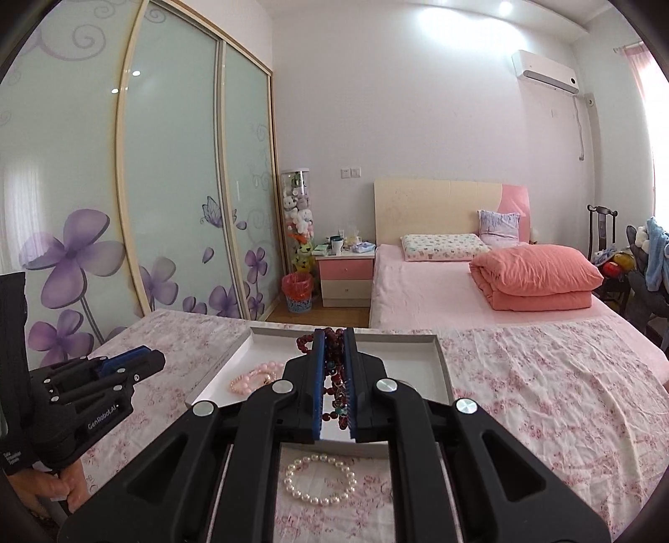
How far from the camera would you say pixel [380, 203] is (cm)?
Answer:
~210.4 cm
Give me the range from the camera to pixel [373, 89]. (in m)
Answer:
~1.850 m
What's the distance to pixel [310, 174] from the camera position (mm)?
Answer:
~2199 mm
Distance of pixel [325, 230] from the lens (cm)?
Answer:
~233.0 cm
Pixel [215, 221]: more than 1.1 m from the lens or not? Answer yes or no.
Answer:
yes
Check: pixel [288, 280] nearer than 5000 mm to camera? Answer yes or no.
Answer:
yes
